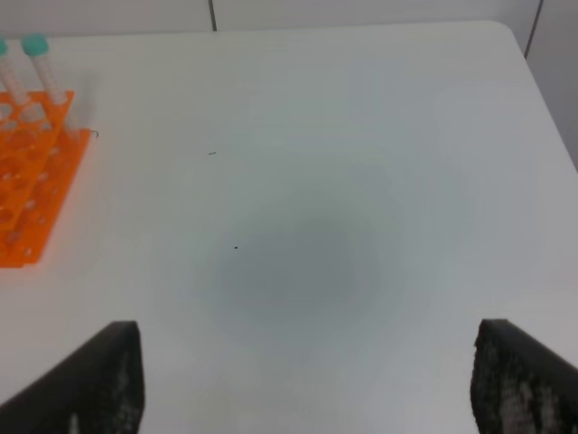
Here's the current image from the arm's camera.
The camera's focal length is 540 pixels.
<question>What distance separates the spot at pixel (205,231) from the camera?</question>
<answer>The depth is 18.9 inches.</answer>
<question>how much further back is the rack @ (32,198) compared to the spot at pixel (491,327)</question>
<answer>It's 14.1 inches deeper.</answer>
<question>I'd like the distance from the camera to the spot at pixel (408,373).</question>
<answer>I'd say 15.3 inches.</answer>
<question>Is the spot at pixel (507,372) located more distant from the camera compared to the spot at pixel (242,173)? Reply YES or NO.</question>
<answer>NO</answer>
